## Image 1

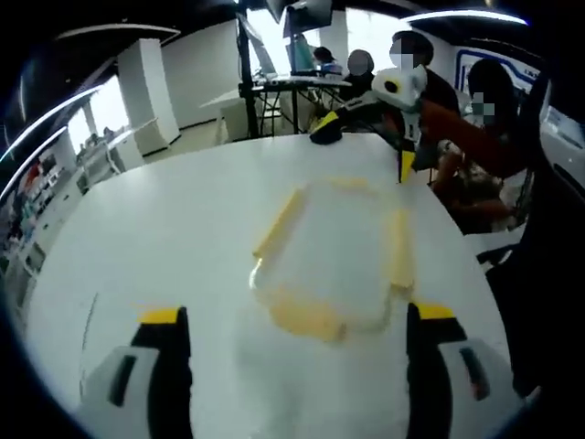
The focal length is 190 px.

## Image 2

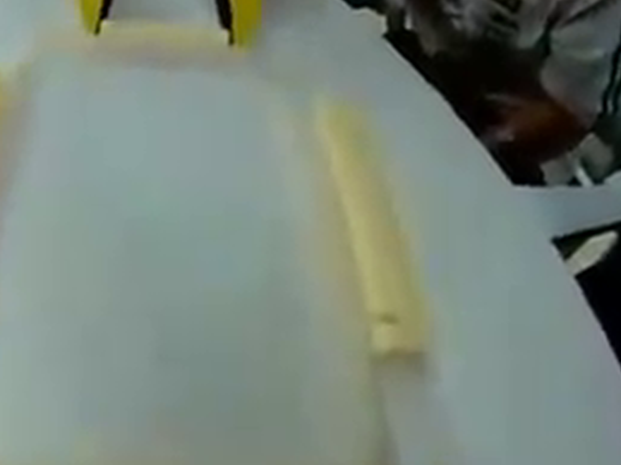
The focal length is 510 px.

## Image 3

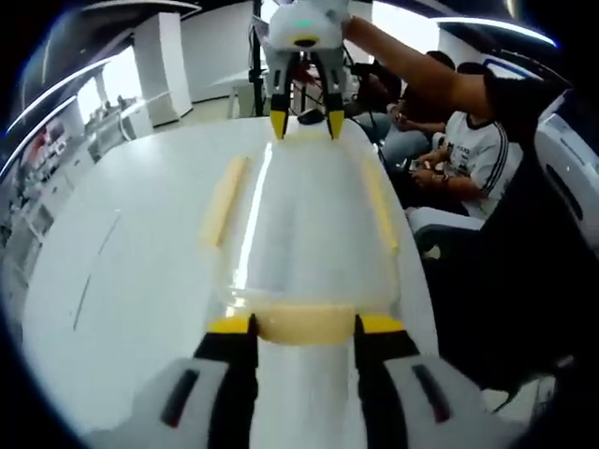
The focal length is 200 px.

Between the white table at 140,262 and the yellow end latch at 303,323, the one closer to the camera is the yellow end latch.
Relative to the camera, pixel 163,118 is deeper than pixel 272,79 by 260.9 centimeters.
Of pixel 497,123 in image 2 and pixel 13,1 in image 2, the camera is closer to pixel 13,1 in image 2.
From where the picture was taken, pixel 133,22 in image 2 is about 24.8 centimeters away.
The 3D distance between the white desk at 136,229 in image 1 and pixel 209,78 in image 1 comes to 465.6 centimeters.
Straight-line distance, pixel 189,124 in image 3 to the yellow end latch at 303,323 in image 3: 369.9 centimeters.
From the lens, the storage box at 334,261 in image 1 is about 20.4 centimeters away.
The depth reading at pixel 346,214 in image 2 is 20.7 centimeters.
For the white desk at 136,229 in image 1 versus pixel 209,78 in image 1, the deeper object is pixel 209,78 in image 1.
